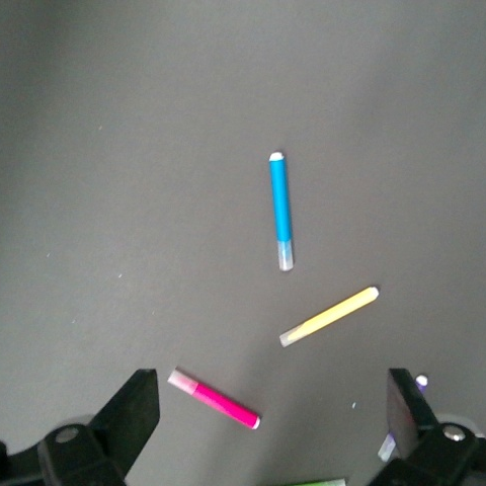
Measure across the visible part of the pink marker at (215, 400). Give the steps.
Physical span: about 13.3 cm
Endpoints: (171, 375), (258, 424)
Apparent span = sqrt((258 - 171)^2 + (424 - 375)^2) = 100 px
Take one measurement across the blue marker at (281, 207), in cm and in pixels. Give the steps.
Physical span: about 13.8 cm
Endpoints: (276, 152), (287, 271)
Apparent span = sqrt((287 - 276)^2 + (271 - 152)^2) = 120 px
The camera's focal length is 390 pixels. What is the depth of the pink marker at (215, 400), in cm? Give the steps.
Distance from the camera = focal length * physical span / apparent span = 390 * 13.3 / 100 = 51.9 cm
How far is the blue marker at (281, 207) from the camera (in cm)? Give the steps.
Distance from the camera = focal length * physical span / apparent span = 390 * 13.8 / 120 = 44.9 cm
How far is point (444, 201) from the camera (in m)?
0.460
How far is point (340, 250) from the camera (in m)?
0.468
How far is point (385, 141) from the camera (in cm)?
43.7
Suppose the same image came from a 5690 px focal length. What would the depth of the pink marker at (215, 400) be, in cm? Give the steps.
Distance from the camera = focal length * physical span / apparent span = 5690 * 13.3 / 100 = 756.8 cm
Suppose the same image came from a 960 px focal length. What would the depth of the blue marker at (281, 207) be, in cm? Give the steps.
Distance from the camera = focal length * physical span / apparent span = 960 * 13.8 / 120 = 110.4 cm
